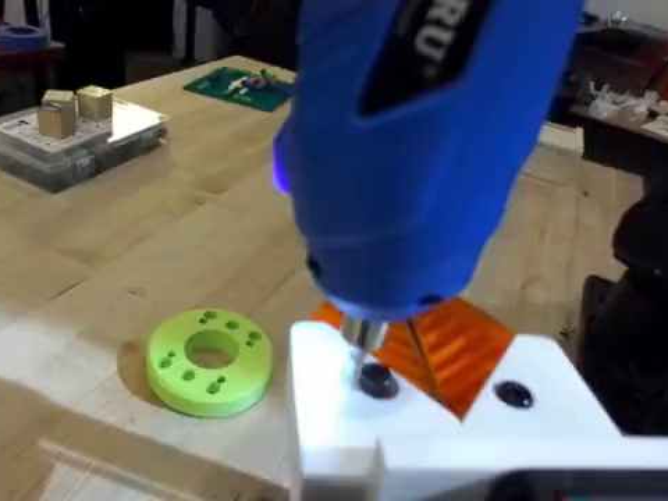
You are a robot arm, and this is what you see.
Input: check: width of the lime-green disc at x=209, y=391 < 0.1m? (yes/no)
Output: Yes.
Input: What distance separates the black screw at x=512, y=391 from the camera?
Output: 9cm.
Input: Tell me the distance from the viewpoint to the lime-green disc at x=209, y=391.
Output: 33cm.
